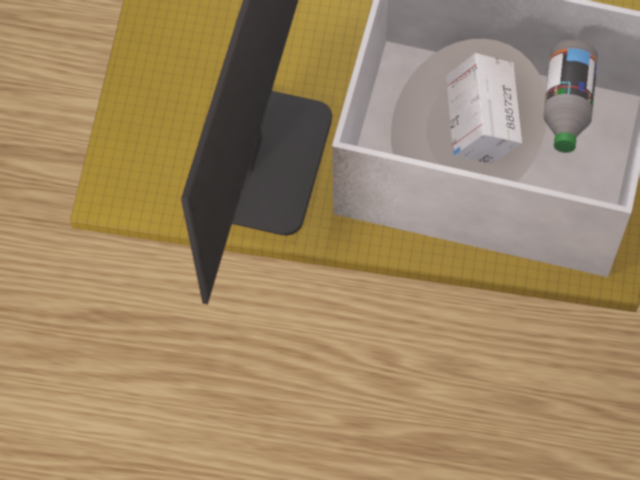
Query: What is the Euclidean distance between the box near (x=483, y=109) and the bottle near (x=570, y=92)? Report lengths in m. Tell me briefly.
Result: approx 0.12 m
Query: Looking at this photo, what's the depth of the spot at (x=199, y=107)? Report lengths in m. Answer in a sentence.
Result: That's 2.61 m.
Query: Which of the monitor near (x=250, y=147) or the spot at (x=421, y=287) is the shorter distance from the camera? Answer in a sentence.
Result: That's the monitor near (x=250, y=147).
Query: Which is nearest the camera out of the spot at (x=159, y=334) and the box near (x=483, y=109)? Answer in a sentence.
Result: The box near (x=483, y=109) sits closer.
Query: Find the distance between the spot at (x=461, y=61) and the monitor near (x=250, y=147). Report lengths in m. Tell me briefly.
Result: roughly 0.34 m
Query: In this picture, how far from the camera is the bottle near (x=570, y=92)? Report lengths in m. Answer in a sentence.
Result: It's 2.38 m away.
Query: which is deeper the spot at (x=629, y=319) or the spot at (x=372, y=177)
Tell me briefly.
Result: Looks like the spot at (x=629, y=319).
